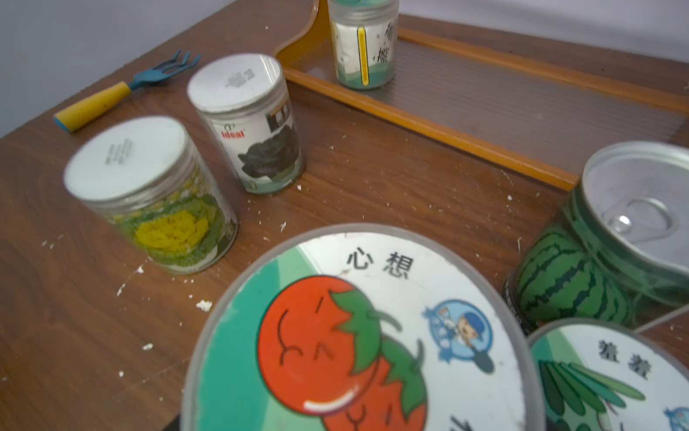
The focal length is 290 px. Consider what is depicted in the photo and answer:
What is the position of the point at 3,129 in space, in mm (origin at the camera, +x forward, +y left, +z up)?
(483, 550, 127)

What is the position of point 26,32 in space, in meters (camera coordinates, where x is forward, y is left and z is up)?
(0.475, 0.497, 0.263)

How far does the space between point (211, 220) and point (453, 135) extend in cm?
25.4

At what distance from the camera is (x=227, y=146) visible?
278 mm

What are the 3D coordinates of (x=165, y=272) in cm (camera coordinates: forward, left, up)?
(28.0, 17.2, -5.2)

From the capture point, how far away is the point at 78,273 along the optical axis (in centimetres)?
29.0

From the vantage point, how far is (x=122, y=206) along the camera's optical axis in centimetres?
20.2

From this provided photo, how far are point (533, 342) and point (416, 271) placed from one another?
0.310ft

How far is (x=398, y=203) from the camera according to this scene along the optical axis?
30.6 cm

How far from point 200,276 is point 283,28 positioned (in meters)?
0.49

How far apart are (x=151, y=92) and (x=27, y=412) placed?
1.409 feet

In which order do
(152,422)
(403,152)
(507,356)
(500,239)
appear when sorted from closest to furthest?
(507,356) < (152,422) < (500,239) < (403,152)

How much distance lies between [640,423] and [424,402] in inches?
4.72

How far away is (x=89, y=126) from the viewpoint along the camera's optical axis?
0.44 metres

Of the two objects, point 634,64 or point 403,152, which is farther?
point 634,64

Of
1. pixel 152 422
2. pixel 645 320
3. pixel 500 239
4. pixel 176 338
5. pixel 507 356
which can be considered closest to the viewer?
pixel 507 356

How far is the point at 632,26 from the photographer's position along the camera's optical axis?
41.6 cm

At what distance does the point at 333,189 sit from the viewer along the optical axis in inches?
12.78

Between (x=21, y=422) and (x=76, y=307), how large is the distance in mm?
84

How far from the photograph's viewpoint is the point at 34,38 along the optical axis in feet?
1.59

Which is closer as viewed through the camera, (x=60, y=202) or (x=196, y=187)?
(x=196, y=187)

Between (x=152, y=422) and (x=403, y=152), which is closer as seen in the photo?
(x=152, y=422)

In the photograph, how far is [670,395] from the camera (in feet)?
0.37
